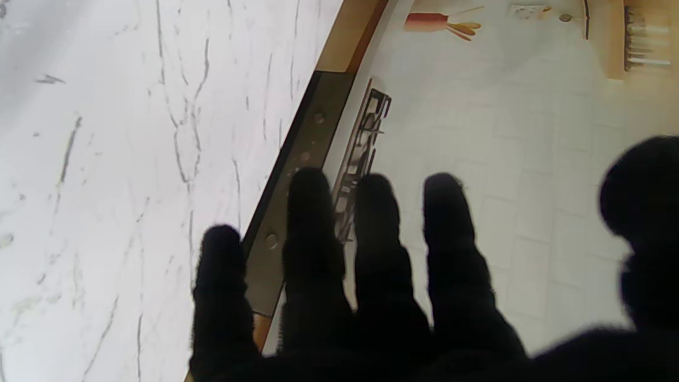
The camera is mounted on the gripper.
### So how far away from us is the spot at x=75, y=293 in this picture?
23.0 centimetres

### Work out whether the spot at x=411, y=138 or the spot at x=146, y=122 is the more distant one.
The spot at x=411, y=138

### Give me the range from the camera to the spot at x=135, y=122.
25.4 centimetres

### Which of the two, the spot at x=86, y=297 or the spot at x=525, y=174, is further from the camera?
The spot at x=525, y=174

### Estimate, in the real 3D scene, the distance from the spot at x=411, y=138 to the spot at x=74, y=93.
54.7 centimetres

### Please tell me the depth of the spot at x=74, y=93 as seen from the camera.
20.0 centimetres

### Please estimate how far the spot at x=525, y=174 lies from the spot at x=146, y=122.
61.6 centimetres

